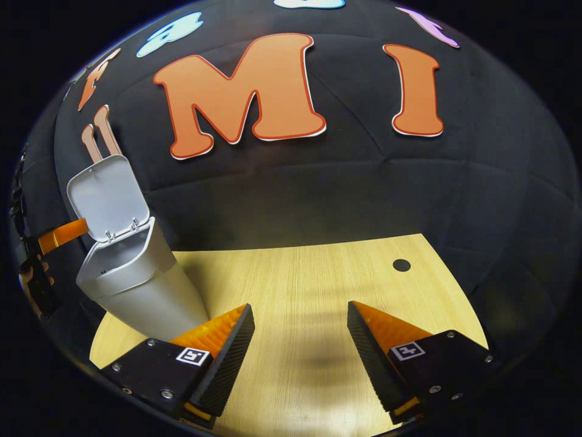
**Question:** How far back from the lens is point (424, 294)? Reply in plain English.
**Answer:** The z-distance from the camera to point (424, 294) is 0.358m.

**Question:** How much more distant than point (247, 85) is point (192, 130)? Reply in plain English.
**Answer:** The depth gap between point (247, 85) and the farther point (192, 130) is 0.055m.

**Question:** depth of point (132, 199)
Reply in plain English.
**Answer:** Seen from the camera, point (132, 199) lies at a depth of 0.326m.

**Question:** What's the range from the camera to point (410, 156)? Reply in plain English.
**Answer:** From the viewpoint of this photo, point (410, 156) is 0.378m away.

**Question:** Camera distance of point (401, 168)? Reply in plain English.
**Answer:** Point (401, 168) sits 0.401m from the camera.

**Question:** Let me know the depth of point (317, 292). Reply in plain English.
**Answer:** The photo places point (317, 292) at a depth of 0.439m.

**Question:** Taking depth into account, what's the distance between point (132, 199) and point (424, 294)? Reply in plain English.
**Answer:** Between point (132, 199) and point (424, 294), the distance is 0.724m.

